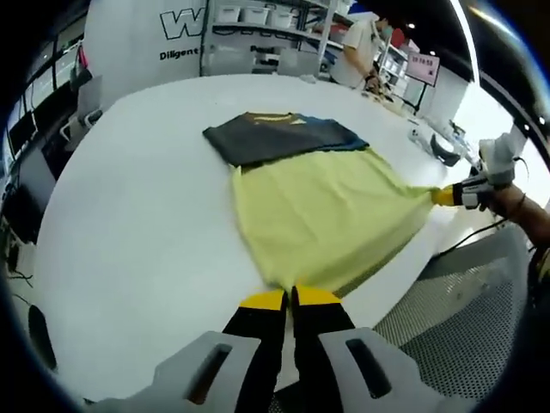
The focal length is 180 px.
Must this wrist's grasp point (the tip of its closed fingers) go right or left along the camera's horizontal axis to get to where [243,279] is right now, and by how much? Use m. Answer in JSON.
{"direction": "left", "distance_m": 0.032}

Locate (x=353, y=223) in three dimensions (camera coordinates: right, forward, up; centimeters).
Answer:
(9.6, 22.5, -2.2)

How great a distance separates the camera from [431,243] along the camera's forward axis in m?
0.227

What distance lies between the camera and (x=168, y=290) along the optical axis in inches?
5.44

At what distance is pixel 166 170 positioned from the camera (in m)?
0.241

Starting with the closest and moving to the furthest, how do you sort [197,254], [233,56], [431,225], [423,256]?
[197,254]
[423,256]
[431,225]
[233,56]

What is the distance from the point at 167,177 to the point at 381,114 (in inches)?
38.64

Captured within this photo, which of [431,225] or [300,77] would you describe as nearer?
[431,225]

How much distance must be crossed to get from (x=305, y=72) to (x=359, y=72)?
1.121 meters

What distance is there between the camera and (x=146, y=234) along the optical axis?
0.170 metres

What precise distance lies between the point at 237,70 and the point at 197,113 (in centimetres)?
160.5

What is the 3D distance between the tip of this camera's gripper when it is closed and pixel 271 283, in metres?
0.046

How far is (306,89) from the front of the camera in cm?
75.0

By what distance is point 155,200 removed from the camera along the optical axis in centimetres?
20.2

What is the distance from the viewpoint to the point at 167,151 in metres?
0.274

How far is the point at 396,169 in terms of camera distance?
360 mm

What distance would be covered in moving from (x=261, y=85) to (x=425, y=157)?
0.724 m

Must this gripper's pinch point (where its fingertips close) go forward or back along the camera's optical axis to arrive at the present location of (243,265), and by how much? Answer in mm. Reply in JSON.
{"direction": "forward", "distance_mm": 47}

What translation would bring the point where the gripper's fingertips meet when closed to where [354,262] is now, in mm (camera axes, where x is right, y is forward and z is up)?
(74, 34, -4)

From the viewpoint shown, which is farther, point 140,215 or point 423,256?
point 423,256

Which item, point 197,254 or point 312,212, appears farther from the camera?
point 312,212

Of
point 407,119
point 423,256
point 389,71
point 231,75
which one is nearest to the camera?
point 423,256

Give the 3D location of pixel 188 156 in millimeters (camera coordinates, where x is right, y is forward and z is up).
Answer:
(-152, 270, 83)

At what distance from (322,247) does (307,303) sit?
0.114 meters

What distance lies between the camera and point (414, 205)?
0.239m

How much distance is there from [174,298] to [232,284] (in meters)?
0.061

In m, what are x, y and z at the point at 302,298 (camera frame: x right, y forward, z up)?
(0.012, 0.088, -0.050)
